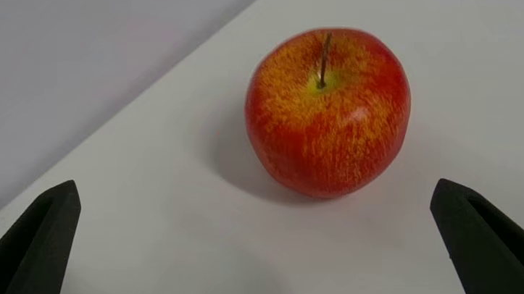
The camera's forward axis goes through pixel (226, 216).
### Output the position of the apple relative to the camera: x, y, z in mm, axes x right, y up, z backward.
(44, 46, -203)

